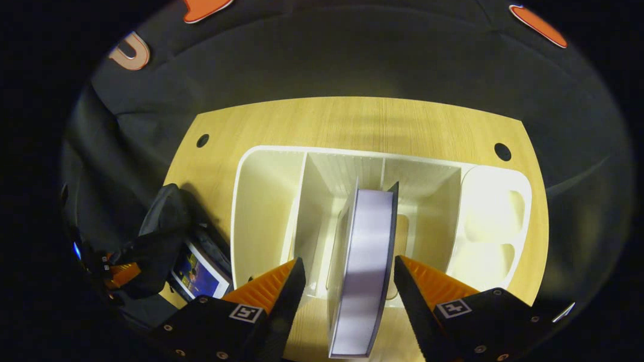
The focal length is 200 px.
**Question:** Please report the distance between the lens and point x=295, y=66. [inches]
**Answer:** 12.7 inches.

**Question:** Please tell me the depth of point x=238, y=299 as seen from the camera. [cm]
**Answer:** 7.9 centimetres.

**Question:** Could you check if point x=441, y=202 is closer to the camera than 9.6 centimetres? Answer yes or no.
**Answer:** No.

